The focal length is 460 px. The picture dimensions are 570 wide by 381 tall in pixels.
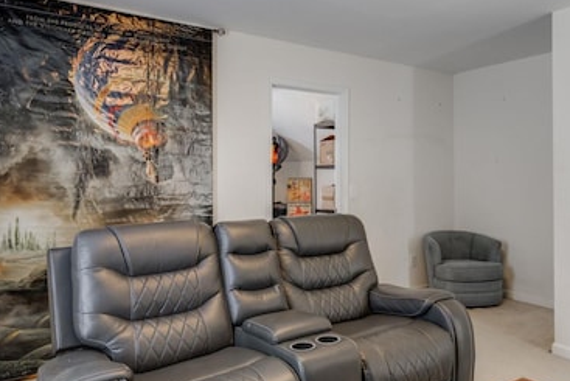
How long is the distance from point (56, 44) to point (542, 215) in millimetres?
4348

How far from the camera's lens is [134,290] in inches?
81.8

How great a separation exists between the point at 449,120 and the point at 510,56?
39.0 inches

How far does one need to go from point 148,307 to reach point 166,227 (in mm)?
392

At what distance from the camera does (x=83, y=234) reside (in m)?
2.09

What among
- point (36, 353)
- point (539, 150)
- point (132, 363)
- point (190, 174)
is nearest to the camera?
point (132, 363)

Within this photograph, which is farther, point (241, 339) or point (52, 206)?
point (52, 206)

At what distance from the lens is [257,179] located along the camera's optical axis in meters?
3.85

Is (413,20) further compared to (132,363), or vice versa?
(413,20)

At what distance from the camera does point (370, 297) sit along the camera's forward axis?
2678 millimetres

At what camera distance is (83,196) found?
3109mm

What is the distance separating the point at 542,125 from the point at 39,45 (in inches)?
168

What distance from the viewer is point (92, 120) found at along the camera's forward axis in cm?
314

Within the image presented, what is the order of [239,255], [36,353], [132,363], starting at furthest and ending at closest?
[36,353], [239,255], [132,363]

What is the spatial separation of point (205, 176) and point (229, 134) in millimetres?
407

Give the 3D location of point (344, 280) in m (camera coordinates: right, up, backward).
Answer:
(0.36, -0.53, -2.70)

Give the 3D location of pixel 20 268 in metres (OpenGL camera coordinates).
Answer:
(-1.60, -0.47, -2.91)

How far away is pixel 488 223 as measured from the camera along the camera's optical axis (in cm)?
479

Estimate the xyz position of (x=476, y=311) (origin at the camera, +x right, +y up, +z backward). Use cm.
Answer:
(180, -113, -417)

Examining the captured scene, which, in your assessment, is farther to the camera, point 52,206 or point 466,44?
point 466,44

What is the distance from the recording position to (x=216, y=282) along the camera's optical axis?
229cm

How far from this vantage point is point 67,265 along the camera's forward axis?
81.4 inches

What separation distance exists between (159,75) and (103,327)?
1.99 metres
